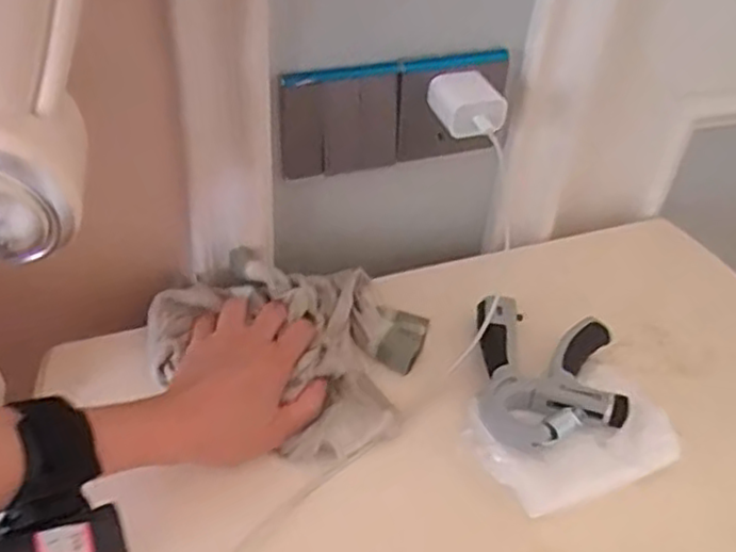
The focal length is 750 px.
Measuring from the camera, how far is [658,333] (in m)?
0.592

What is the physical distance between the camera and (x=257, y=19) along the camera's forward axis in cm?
49.3

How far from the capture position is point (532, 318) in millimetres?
580

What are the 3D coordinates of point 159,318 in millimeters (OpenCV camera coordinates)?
(-151, 30, 546)

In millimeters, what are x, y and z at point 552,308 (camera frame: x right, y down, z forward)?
(146, 26, 593)

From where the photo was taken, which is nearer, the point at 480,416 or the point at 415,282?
the point at 480,416

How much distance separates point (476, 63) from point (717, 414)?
1.030 ft

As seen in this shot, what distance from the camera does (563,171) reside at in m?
0.645

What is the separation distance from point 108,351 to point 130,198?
114 millimetres

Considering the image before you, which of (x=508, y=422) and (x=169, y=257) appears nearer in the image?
(x=508, y=422)

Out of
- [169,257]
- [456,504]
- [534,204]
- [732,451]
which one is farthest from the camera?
[534,204]

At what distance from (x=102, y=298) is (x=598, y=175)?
0.428 m

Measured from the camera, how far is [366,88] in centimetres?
53.9

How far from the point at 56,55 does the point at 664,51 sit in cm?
45.9

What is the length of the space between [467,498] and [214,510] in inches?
6.01

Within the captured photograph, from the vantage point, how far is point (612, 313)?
59.7 centimetres

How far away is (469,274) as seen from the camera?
0.628 m

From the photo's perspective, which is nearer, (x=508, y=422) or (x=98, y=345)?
(x=508, y=422)

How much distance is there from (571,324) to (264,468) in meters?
0.265

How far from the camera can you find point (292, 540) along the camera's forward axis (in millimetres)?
441

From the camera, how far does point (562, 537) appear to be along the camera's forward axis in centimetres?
45.1

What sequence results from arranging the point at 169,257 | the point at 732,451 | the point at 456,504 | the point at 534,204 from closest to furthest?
the point at 456,504 < the point at 732,451 < the point at 169,257 < the point at 534,204

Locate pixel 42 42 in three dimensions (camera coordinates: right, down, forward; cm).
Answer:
(-15.3, -11.0, 36.0)
